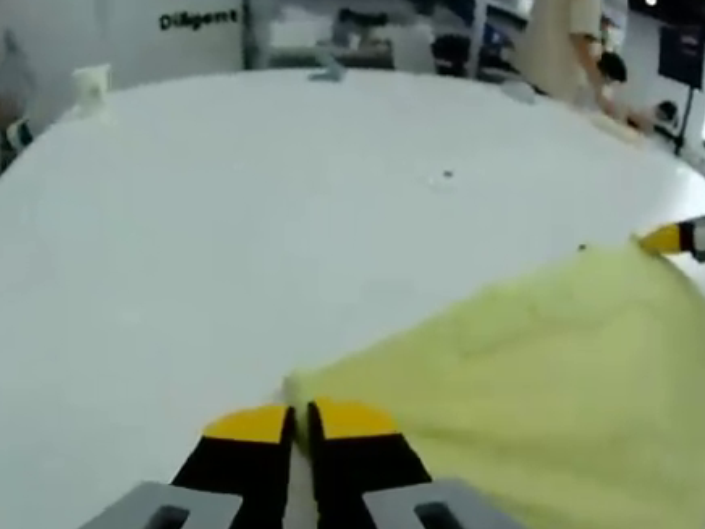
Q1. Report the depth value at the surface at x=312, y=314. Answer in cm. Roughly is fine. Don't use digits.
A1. Seventeen centimetres

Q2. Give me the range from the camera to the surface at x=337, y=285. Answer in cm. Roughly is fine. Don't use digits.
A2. Nineteen centimetres

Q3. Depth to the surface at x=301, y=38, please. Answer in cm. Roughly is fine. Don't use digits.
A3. One hundred fifty-nine centimetres

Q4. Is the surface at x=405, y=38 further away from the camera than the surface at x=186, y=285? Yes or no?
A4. Yes

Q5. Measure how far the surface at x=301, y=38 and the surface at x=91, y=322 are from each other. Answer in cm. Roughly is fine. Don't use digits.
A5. One hundred ninety-three centimetres

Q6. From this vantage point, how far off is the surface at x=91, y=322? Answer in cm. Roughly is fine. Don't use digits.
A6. Fourteen centimetres

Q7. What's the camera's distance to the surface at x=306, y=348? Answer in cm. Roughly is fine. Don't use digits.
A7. Fifteen centimetres

